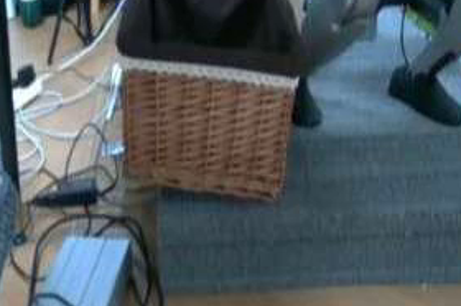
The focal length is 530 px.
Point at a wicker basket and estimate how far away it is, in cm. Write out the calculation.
Position in the image: (206, 129)
Endpoints: (123, 118), (288, 139)
Apparent span = √((288 − 123)² + (139 − 118)²) = 166 px
Actual span ≈ 29.3 cm
Distance from the camera = focal length × actual span / apparent span = 530 × 29.3 / 166 = 93.5 cm
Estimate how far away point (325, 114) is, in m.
1.24
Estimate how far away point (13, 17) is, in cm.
235.4
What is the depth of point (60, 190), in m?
1.23
